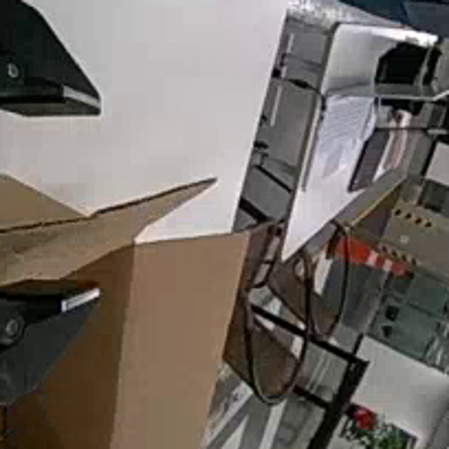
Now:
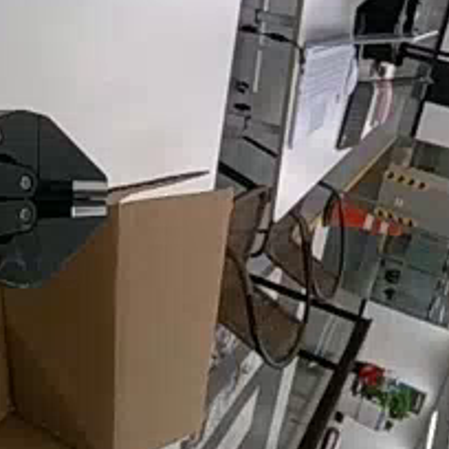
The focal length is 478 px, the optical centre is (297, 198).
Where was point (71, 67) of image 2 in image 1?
[113, 130]
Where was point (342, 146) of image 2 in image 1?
[354, 188]
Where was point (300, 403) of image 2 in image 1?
[288, 435]
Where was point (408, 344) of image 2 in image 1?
[402, 385]
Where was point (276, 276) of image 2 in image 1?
[274, 306]
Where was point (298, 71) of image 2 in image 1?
[318, 117]
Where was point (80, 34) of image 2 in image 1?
[124, 101]
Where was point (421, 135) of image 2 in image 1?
[431, 174]
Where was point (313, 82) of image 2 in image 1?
[331, 127]
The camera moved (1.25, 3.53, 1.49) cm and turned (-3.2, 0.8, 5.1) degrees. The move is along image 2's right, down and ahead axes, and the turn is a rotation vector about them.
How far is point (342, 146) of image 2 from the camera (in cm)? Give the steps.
Same point in image 1: (354, 188)
Lens distortion: small
With the camera's turn undone = (354, 188) rotated by (3.2, -0.8, -5.1) degrees = (345, 157)
Parallax in y = 157 - 146 = 11 px
Pixels from centre = 157 - 198 = -41 px
Depth = (focal length × move down - pixels from centre × move ahead) / parallax = (478 × 3.53 - (-41) × 1.49) / 11 = (1687.34 - (-61.09)) / 11 = 1748.43 / 11 = 158.9 cm
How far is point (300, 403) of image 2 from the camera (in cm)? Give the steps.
Same point in image 1: (288, 435)
Lens distortion: small
With the camera's turn undone = (288, 435) rotated by (3.2, -0.8, -5.1) degrees = (301, 403)
Parallax in x = 301 - 300 = 1 px, too small to triangulate
Estimated depth ≈ 515.6 cm
